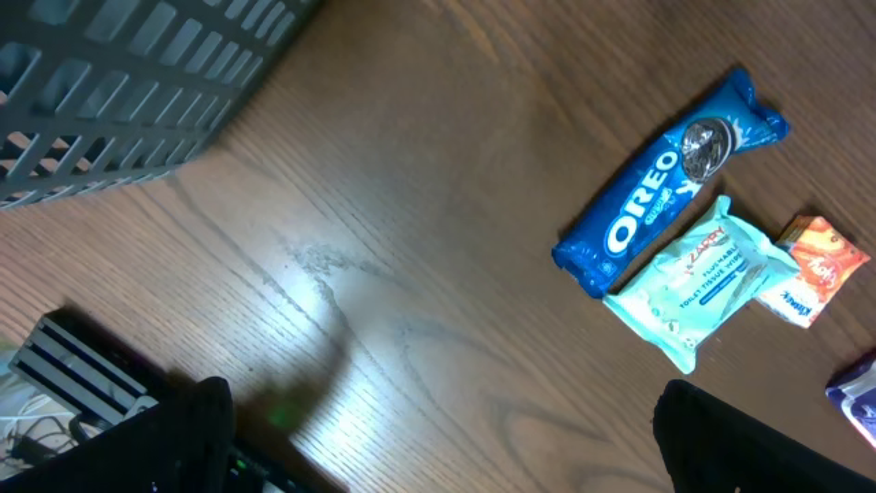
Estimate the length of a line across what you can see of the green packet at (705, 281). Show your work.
Actual size: about 11.5 cm
Edge pixels: (644, 339), (760, 231)
Size in the image = sqrt((760 - 644)^2 + (339 - 231)^2) = 158 px
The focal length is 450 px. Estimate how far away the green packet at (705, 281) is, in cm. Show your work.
Distance = focal length * actual size / size in the image = 450 * 11.5 / 158 = 32.8 cm
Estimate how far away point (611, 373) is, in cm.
38.0
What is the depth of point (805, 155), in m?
0.350
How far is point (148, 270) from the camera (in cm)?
37.2
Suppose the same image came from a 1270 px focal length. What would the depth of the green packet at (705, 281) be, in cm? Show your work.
Distance = focal length * actual size / size in the image = 1270 * 11.5 / 158 = 92.4 cm
